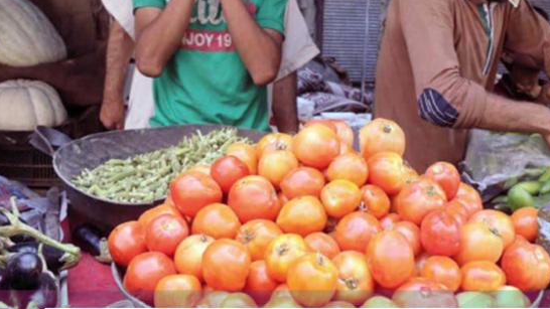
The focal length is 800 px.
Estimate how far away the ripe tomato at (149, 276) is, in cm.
157.3
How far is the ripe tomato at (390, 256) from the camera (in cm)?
152.3
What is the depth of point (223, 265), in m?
1.51
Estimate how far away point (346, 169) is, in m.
1.72
